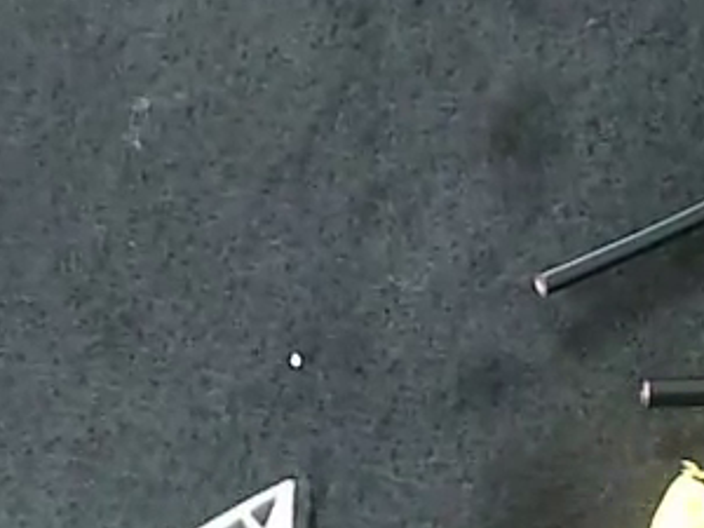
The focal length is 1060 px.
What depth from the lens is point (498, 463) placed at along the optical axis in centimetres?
15.4

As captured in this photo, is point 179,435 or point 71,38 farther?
point 71,38

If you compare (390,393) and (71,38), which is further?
(71,38)

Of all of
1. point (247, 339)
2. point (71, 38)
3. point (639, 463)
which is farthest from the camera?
point (71, 38)

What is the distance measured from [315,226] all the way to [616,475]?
0.06 meters

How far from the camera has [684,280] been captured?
0.16 m

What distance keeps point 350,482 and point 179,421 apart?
0.03 m

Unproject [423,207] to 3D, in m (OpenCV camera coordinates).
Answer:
(0.011, -0.009, 0.171)

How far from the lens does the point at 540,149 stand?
6.67 inches

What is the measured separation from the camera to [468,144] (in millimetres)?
173

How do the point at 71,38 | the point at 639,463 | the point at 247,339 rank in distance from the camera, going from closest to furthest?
the point at 639,463 < the point at 247,339 < the point at 71,38

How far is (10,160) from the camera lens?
0.19 meters

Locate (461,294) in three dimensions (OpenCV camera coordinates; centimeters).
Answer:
(1.7, 0.5, 16.5)

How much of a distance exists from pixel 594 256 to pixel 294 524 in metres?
0.07

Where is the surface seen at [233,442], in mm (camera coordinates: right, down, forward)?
(-19, 28, 165)

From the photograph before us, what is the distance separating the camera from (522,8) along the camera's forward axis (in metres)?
0.18

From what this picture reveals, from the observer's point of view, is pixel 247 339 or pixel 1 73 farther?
pixel 1 73

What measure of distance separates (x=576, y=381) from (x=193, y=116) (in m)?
0.08

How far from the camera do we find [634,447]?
0.493ft

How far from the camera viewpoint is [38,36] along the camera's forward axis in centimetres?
20.2

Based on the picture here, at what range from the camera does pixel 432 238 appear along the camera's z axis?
16.9 centimetres

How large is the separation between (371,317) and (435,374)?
14 mm

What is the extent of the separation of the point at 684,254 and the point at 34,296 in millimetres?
107
